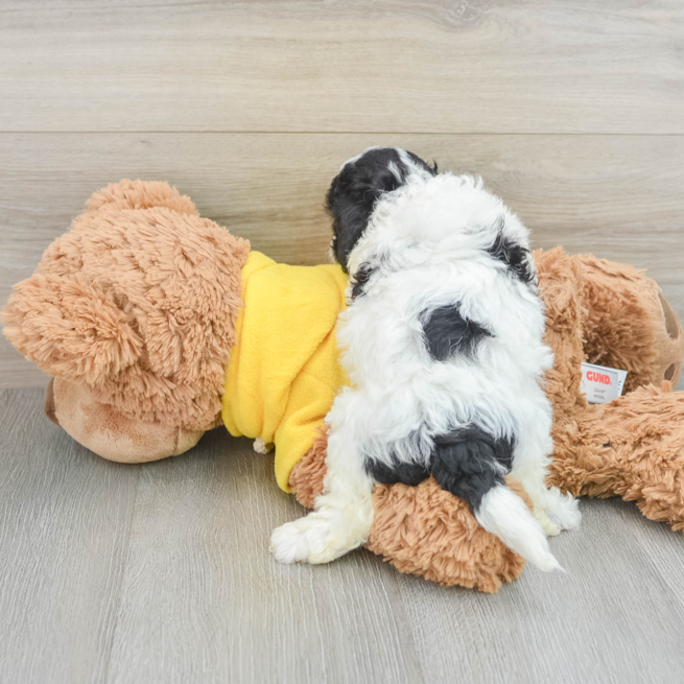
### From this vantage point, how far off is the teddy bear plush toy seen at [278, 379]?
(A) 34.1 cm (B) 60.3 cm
(B)

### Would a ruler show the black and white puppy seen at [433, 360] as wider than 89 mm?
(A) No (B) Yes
(B)

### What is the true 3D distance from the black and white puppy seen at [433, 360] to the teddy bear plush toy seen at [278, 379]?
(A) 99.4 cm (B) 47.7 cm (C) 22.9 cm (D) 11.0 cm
(D)

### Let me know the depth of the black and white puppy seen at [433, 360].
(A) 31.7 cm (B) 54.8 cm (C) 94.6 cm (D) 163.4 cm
(B)

